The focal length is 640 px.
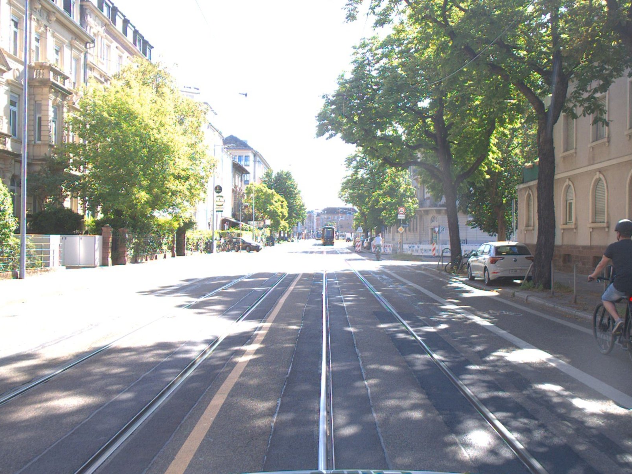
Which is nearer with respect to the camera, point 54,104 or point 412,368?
point 412,368

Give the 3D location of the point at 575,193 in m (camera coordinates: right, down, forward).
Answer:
(10.87, -1.73, 26.51)

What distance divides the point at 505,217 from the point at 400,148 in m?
18.8

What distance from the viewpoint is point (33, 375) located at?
712cm

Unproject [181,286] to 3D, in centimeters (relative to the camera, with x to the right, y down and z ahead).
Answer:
(-412, 145, 1963)

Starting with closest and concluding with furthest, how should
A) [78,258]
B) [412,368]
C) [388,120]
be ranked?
[412,368], [78,258], [388,120]

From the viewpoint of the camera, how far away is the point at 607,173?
2359cm

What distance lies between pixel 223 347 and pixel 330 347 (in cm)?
152

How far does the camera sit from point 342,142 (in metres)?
32.6

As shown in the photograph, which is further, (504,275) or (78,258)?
(78,258)

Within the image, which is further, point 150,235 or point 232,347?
point 150,235

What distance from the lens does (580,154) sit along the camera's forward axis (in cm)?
2608

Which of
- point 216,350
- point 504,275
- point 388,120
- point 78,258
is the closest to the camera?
point 216,350

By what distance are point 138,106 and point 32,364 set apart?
25641 millimetres

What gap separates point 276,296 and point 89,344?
24.7 feet

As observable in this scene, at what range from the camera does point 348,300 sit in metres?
15.9

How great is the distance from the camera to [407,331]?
10.6 metres

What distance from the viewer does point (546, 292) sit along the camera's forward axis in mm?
17517

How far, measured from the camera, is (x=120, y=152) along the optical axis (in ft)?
110

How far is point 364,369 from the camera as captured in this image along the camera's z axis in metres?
7.44

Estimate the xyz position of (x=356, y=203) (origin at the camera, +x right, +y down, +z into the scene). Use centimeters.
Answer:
(495, -395, 7842)

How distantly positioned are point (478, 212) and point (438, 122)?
56.3 ft

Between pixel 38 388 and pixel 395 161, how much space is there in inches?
1115
